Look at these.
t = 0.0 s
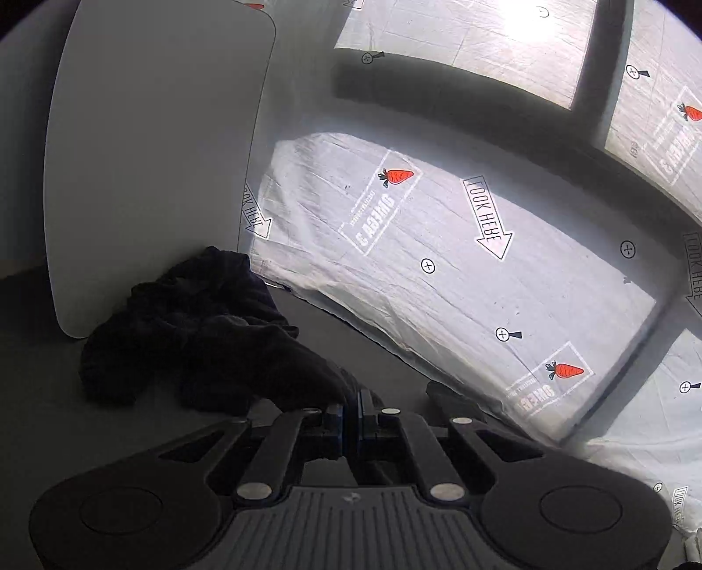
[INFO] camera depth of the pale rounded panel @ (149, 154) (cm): 39.4
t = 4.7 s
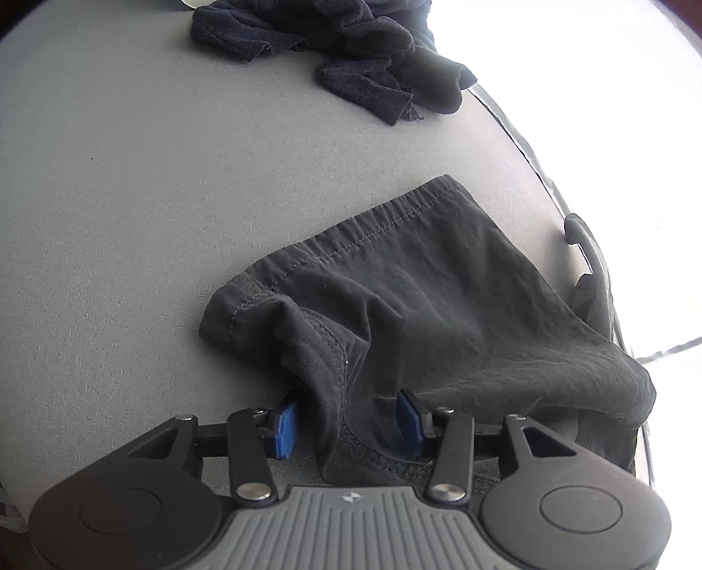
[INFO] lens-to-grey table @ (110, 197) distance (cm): 14.8
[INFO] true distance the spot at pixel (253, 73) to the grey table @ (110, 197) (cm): 18.4
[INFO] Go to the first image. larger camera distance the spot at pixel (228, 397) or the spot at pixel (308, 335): spot at pixel (308, 335)
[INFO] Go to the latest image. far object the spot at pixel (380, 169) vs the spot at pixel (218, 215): spot at pixel (380, 169)
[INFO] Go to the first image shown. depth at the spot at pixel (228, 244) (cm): 64.2
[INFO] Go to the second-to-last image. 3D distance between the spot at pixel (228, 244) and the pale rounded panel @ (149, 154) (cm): 27.4
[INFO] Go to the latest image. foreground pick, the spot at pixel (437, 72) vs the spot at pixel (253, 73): spot at pixel (253, 73)
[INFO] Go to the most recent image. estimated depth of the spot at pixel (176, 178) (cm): 17.2
